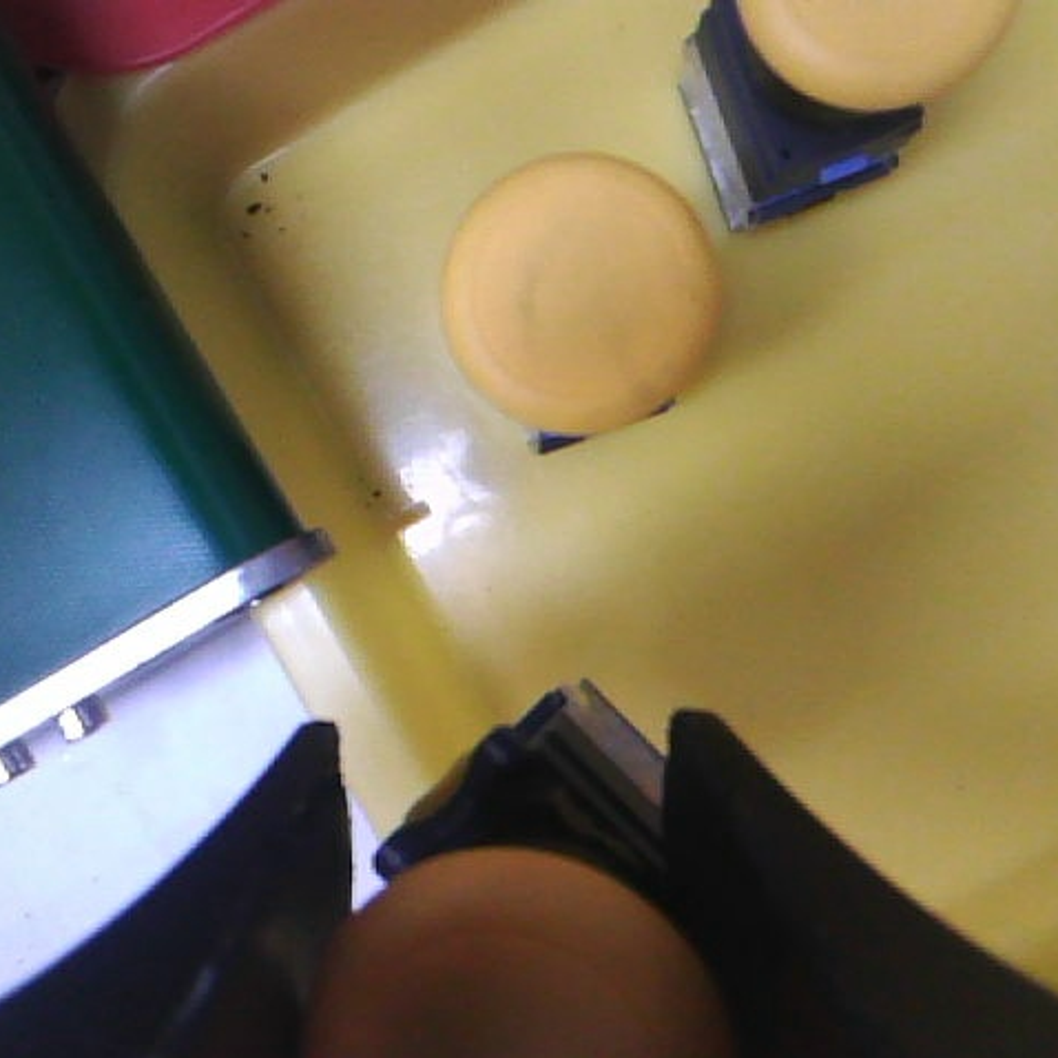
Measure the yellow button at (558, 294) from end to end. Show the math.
Actual span ≈ 3.8 cm
Opposite edges: (443, 294), (720, 294)
Apparent span = 720 − 443 = 277 px
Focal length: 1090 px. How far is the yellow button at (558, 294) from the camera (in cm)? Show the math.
Distance = focal length × actual span / apparent span = 1090 × 3.8 / 277 = 15.0 cm
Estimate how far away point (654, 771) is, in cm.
12.2
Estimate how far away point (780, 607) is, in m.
0.22
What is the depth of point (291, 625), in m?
0.20
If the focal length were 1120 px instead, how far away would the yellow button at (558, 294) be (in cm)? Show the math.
Distance = focal length × actual span / apparent span = 1120 × 3.8 / 277 = 15.4 cm
